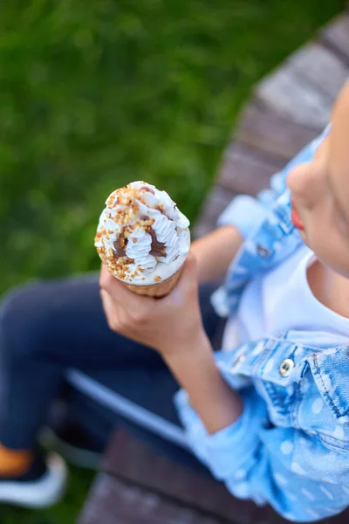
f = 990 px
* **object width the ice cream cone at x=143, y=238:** 0.063 m
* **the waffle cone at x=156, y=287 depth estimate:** 0.707 m
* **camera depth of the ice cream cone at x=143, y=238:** 0.653 m
